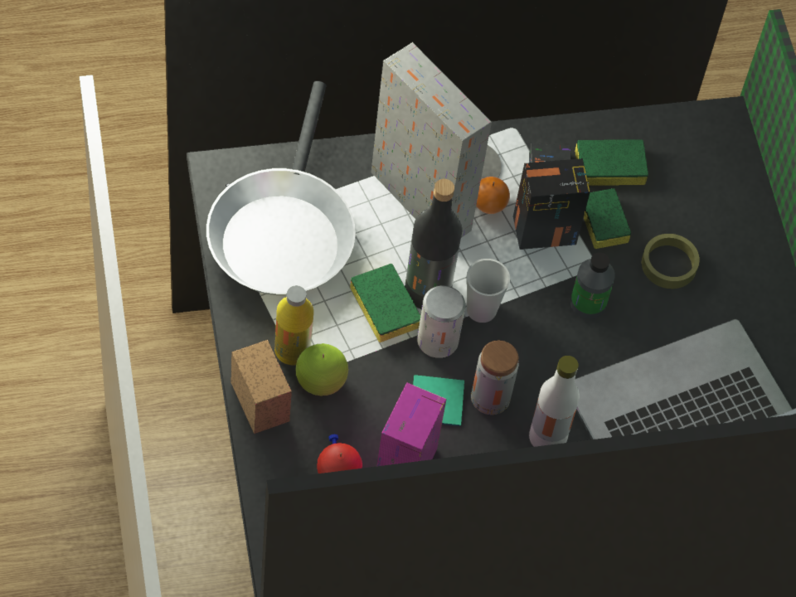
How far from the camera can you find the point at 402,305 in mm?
3644

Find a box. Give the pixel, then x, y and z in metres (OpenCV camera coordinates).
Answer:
(428,136), at (0.047, -0.253, 3.559)

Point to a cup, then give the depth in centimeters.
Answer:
(486, 288), 367.4 centimeters

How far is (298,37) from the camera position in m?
3.91

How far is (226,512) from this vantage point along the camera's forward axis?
14.472ft

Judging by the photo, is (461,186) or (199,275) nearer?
(461,186)

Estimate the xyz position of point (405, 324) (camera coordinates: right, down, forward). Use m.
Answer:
(0.013, 0.042, 3.627)

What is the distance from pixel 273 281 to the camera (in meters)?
3.68

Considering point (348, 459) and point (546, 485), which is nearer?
point (546, 485)

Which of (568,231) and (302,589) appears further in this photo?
(568,231)

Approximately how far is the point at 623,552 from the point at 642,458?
302mm

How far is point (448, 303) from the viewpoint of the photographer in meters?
3.54

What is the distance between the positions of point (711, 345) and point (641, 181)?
12.86 inches

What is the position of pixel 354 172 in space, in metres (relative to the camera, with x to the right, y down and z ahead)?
(-0.073, -0.209, 3.805)

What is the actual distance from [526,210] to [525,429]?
1.172ft

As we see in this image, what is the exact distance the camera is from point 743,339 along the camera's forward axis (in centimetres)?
367.9

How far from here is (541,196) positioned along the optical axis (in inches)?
142.39

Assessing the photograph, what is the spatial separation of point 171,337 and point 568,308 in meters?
1.17

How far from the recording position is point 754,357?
3663 mm
